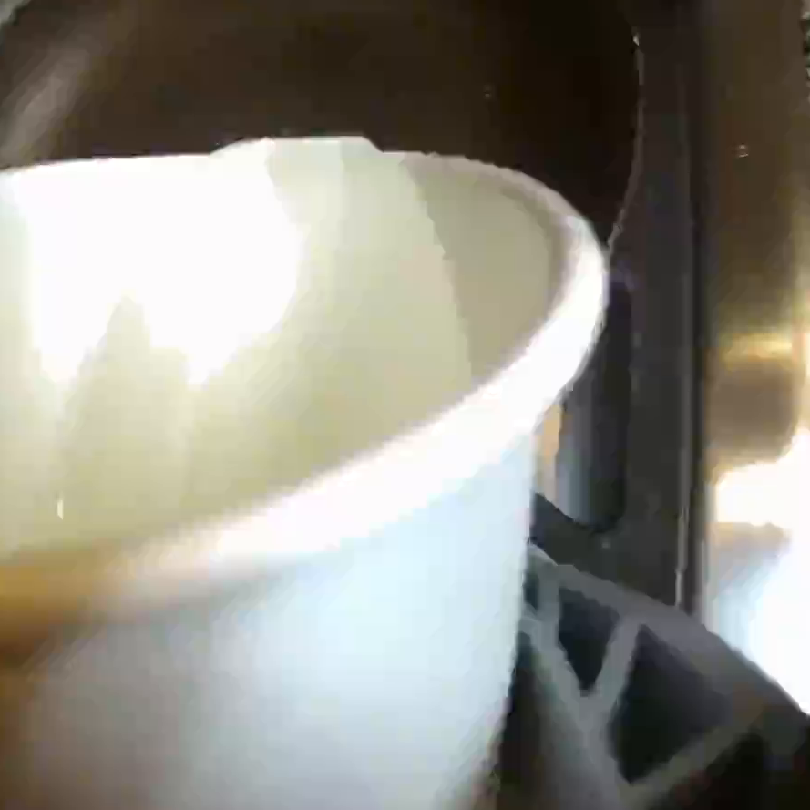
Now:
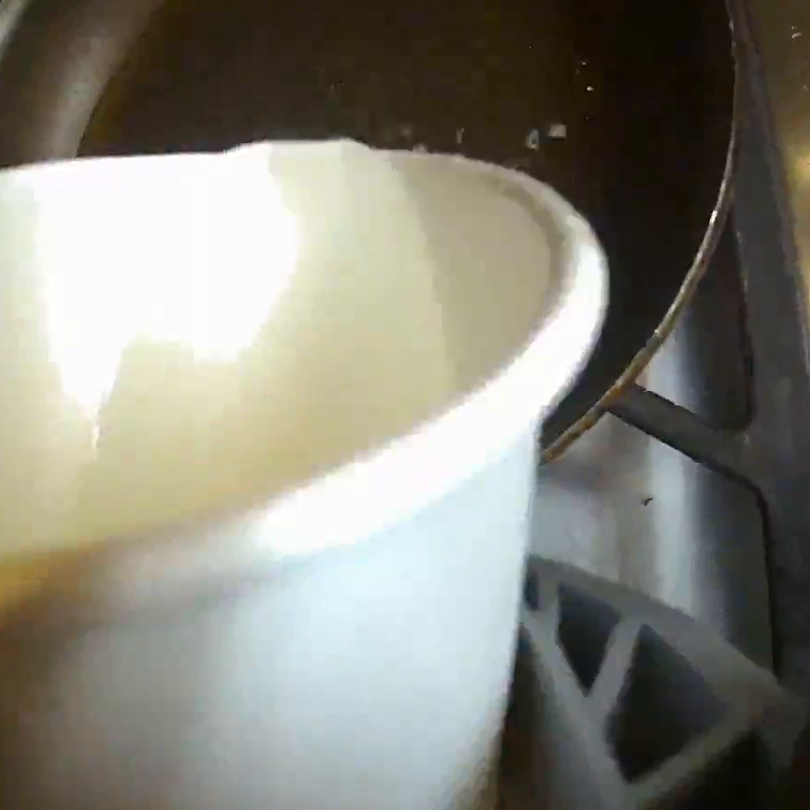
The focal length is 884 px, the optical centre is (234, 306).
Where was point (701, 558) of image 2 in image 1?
hidden
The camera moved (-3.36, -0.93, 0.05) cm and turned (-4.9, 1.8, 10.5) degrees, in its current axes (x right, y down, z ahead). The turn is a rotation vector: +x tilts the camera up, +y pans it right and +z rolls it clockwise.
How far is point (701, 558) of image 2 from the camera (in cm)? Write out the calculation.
Same point in image 1: hidden, so can't triangulate
Depth by eye ≈ 21.1 cm
